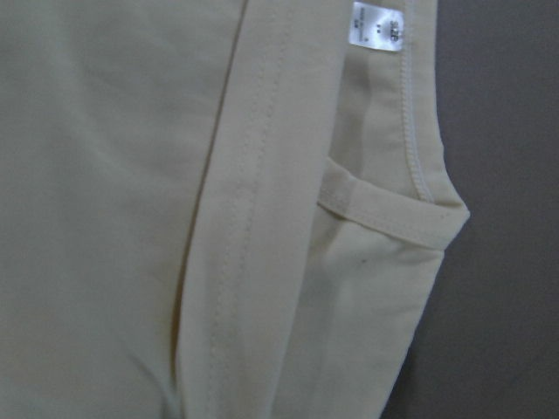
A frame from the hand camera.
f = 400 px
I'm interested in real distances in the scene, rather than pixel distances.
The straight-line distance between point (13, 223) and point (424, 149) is 6 inches.
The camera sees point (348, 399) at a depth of 6 inches.
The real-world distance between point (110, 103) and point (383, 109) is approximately 4 inches.
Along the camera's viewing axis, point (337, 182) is 6 inches out.
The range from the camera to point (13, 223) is 6 inches.
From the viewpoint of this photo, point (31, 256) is 6 inches away.
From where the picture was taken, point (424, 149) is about 7 inches away.
